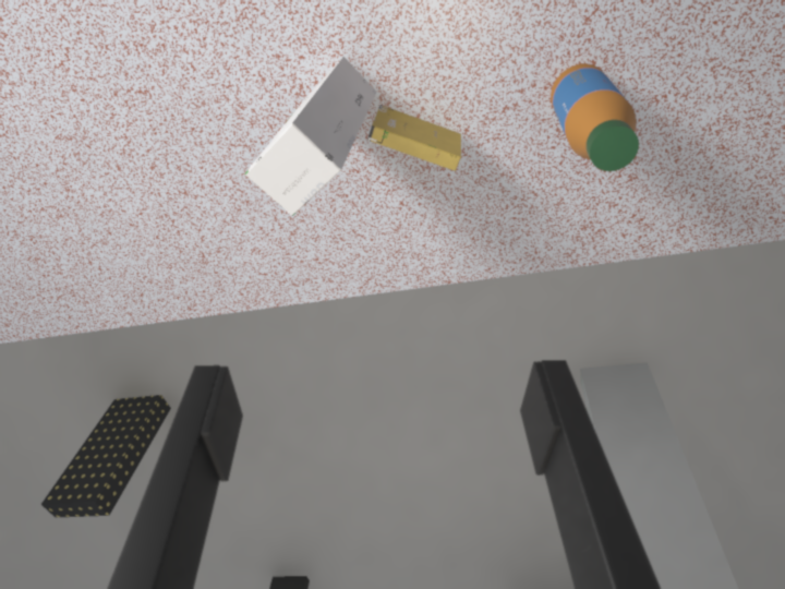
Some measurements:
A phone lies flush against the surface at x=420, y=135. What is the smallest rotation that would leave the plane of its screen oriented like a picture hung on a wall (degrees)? 0 deg
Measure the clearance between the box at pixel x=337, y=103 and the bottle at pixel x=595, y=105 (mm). 147 mm
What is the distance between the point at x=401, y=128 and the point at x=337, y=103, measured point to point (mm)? 75 mm
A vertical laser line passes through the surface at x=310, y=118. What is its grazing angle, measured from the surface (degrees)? 0 deg
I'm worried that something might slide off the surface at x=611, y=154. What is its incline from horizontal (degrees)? 0 deg
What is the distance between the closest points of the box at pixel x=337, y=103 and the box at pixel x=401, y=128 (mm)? 10 mm
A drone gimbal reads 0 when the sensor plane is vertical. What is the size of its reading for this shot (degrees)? 53 deg
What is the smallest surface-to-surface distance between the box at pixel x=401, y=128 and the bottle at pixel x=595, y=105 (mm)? 79 mm
